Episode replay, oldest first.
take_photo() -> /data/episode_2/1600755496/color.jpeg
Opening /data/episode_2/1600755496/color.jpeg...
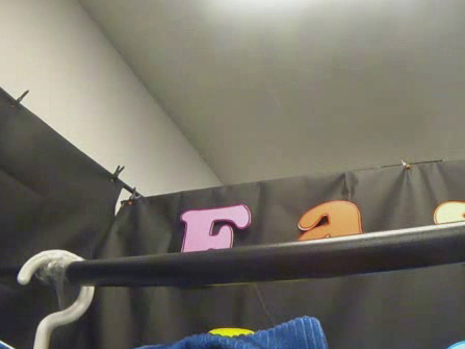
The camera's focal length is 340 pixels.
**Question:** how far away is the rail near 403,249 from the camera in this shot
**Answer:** 0.11 m

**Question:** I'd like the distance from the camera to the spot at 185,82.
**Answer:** 2.44 m

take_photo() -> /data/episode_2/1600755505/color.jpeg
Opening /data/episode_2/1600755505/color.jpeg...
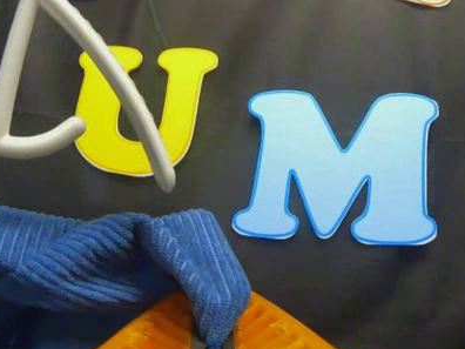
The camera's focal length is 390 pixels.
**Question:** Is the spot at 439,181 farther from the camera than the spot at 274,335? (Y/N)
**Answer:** Y

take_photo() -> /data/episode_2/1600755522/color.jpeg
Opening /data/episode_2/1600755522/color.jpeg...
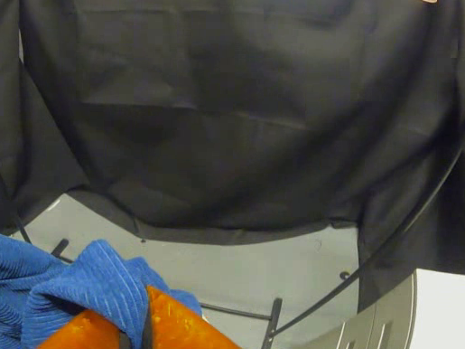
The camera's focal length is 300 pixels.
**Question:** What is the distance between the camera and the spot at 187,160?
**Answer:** 0.92 m

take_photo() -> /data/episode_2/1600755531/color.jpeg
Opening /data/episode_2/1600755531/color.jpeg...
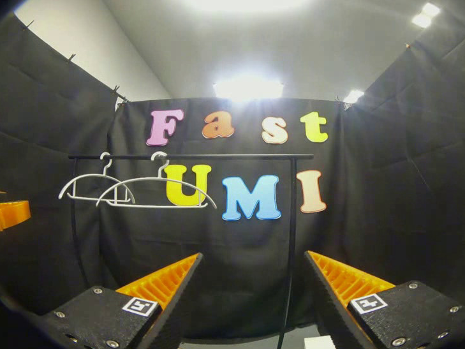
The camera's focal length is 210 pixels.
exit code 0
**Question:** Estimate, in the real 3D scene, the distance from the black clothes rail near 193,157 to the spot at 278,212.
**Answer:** 0.74 m

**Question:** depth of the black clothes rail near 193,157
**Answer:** 0.61 m

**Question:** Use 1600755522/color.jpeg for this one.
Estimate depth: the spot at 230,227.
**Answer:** 1.08 m

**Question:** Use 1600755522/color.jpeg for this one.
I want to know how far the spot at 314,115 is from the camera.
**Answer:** 0.85 m

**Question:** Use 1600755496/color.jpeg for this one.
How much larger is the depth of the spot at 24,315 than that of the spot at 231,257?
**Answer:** 0.70 m

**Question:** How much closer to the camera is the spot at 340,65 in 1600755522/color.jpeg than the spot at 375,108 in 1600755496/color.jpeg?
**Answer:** 1.48 m

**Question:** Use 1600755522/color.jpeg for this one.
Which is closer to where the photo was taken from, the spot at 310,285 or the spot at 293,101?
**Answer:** the spot at 293,101

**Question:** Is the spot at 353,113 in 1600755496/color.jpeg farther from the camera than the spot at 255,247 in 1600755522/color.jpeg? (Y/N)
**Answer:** Y

